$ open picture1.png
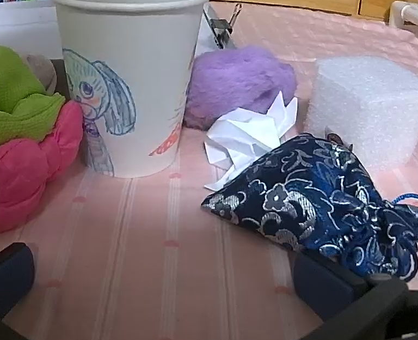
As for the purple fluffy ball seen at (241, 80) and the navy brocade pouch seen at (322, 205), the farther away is the purple fluffy ball.
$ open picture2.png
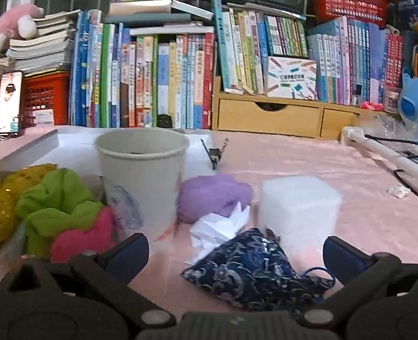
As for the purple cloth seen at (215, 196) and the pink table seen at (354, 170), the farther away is the pink table.
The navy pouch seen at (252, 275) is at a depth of 16 cm.
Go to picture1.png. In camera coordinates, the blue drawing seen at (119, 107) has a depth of 17 cm.
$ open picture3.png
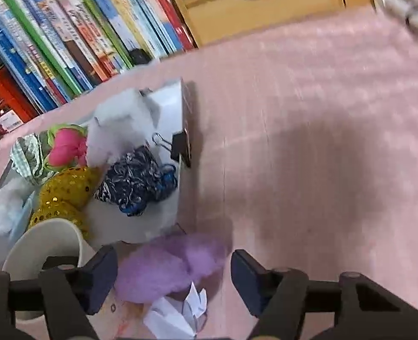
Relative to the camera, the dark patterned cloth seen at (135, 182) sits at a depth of 28 cm.
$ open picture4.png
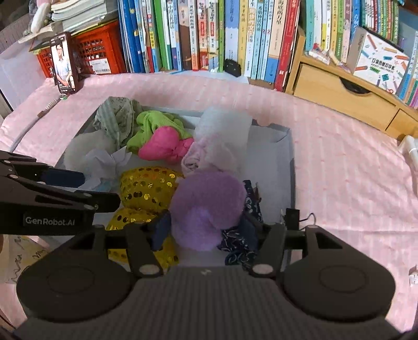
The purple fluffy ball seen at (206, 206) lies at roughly 15 cm from the camera.
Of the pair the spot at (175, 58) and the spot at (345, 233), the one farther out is the spot at (175, 58).
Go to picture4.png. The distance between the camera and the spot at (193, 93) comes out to 34 cm.
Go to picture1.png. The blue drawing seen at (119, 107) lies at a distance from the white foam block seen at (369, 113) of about 12 cm.
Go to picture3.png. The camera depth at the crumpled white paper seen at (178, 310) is 19 cm.
